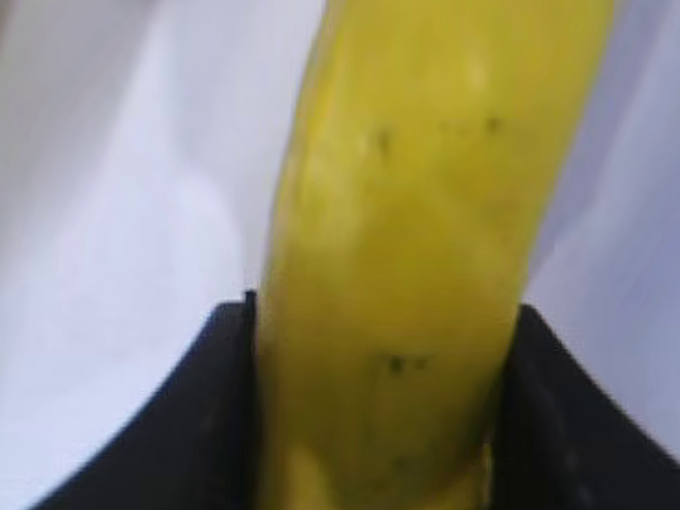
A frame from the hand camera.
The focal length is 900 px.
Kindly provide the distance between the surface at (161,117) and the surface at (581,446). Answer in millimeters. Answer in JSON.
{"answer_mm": 80}
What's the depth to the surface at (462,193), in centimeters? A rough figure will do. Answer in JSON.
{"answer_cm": 9}
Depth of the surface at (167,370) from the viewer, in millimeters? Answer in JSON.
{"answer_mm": 148}
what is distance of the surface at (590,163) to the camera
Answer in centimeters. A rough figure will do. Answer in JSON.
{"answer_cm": 14}
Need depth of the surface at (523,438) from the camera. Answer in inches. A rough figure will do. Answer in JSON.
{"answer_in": 4}
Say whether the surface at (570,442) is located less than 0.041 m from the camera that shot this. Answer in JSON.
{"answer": false}
